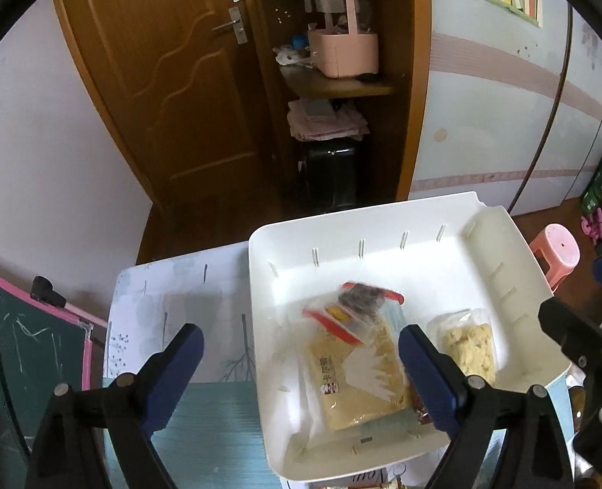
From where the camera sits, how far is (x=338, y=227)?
0.942 ft

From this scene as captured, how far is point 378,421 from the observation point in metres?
0.20

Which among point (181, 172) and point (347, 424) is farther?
point (181, 172)

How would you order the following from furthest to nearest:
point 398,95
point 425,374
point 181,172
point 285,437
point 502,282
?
point 181,172 > point 398,95 > point 502,282 > point 285,437 > point 425,374

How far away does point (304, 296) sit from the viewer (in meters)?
0.32

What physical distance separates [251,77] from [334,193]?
68.6 cm

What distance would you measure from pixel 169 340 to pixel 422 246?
37.1 centimetres

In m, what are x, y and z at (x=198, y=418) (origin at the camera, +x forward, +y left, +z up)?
(0.233, 0.121, -0.203)

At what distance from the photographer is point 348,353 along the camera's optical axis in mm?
237

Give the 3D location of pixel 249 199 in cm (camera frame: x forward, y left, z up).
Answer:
(140.9, 28.8, 25.1)

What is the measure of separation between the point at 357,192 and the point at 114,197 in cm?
121.3

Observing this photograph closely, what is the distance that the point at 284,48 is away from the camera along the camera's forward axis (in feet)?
2.86

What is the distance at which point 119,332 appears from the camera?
30.9 cm

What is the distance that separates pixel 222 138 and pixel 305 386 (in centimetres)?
130.7

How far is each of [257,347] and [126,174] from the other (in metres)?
1.45

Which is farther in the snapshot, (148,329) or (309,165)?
(309,165)

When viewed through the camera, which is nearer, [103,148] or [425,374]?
[425,374]

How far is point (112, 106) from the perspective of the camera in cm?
91.1

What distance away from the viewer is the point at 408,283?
0.31 meters

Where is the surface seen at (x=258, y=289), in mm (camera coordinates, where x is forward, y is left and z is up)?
(249, 42, -44)

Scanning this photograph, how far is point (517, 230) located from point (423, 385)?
269 millimetres

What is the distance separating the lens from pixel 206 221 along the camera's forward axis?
1.36 metres

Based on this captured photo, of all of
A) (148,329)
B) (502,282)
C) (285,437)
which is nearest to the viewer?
(285,437)
